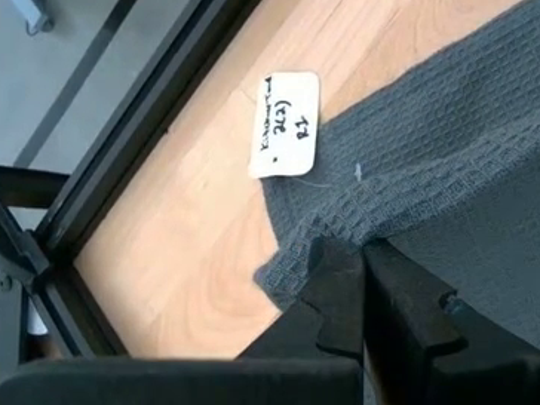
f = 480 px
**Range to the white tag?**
About 22.5 centimetres.

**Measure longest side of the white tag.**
About 5.1 centimetres.

